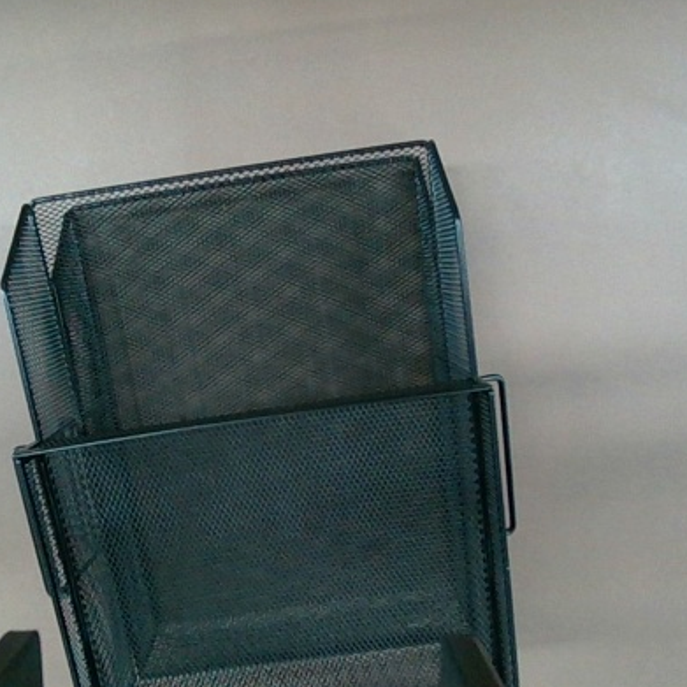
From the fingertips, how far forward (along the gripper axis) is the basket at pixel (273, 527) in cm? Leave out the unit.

34.0

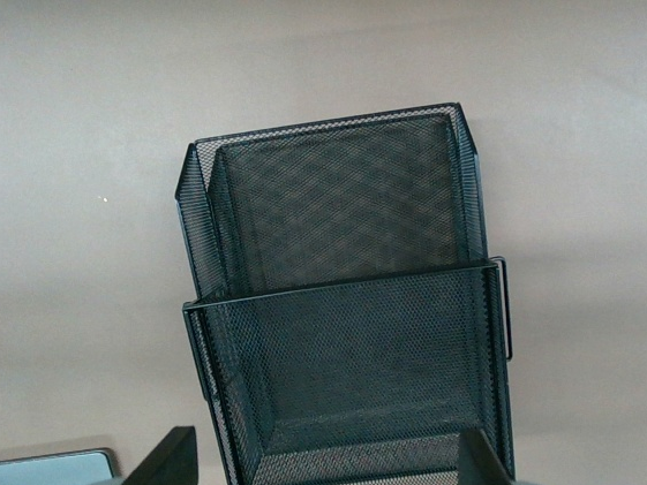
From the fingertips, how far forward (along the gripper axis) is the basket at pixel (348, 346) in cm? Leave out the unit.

33.9

